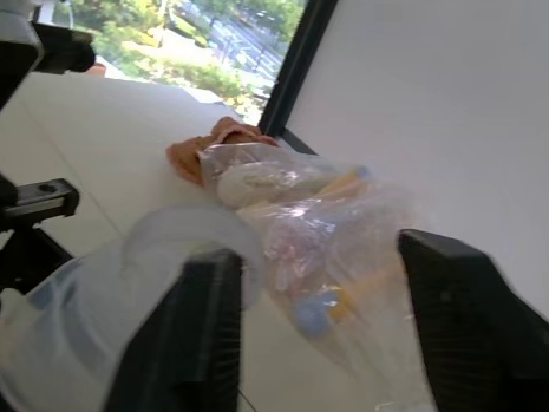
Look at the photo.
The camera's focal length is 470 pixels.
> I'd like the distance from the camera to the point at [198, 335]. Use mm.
Estimated at 65 millimetres.
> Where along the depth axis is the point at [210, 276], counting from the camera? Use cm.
7.8 centimetres from the camera.
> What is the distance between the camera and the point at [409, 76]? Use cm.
Depth: 76.9 centimetres.
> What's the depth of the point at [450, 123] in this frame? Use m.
Estimated at 0.715 metres.
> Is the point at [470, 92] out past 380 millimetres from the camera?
yes
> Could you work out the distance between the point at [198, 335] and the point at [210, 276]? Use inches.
It's about 0.6 inches.
